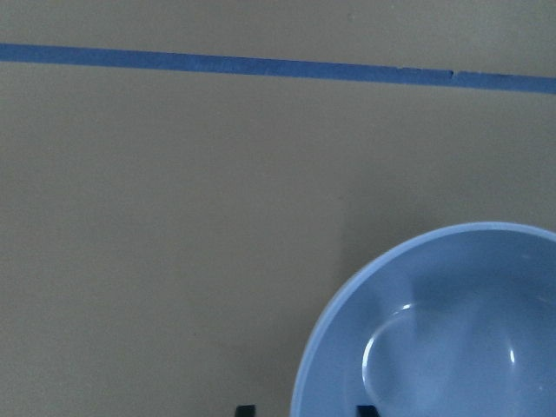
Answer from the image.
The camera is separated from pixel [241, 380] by 21 cm.
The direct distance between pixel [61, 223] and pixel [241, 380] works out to 12 cm.
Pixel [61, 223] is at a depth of 21 cm.
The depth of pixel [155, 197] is 21 cm.
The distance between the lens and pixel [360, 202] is 22 cm.
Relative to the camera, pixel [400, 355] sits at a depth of 20 cm.
